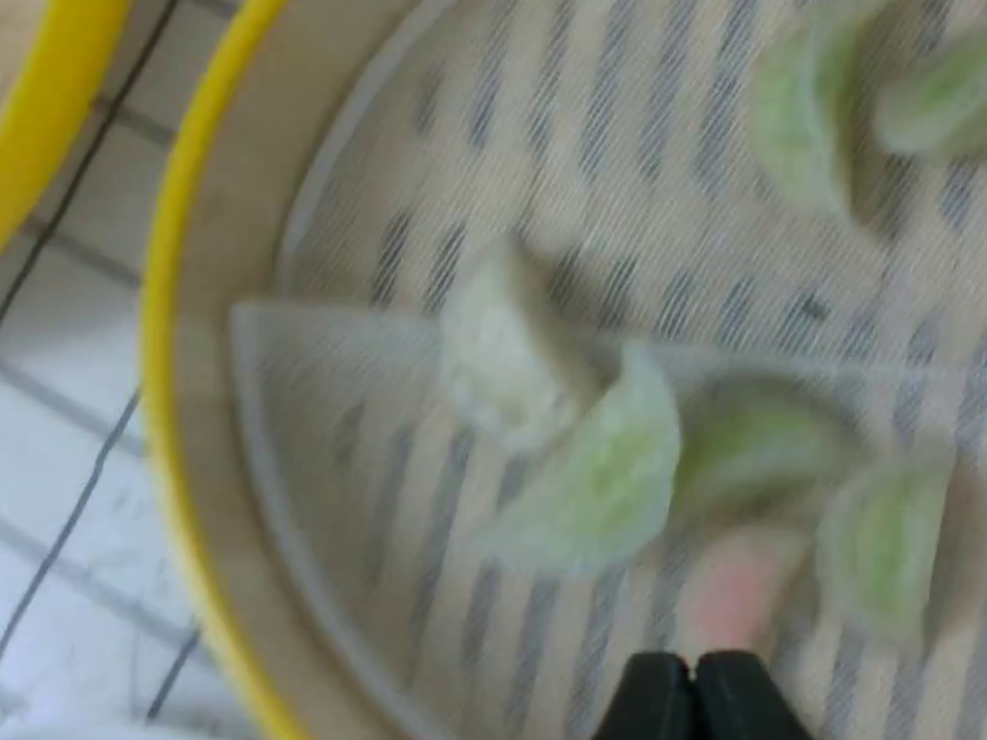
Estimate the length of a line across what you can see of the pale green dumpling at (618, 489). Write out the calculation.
Real size ≈ 2.8 cm
Opposite edges: (561, 446), (665, 525)
Size in pixels = √((665 - 561)² + (525 - 446)²) = 131 px
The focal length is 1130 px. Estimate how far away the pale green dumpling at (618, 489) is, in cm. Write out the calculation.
Distance = focal length × real size / size in pixels = 1130 × 2.8 / 131 = 24.2 cm
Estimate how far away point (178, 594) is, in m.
0.295
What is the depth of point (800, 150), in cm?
24.5
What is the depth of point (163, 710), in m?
0.291
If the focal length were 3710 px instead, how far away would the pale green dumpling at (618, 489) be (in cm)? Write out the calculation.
Distance = focal length × real size / size in pixels = 3710 × 2.8 / 131 = 79.3 cm
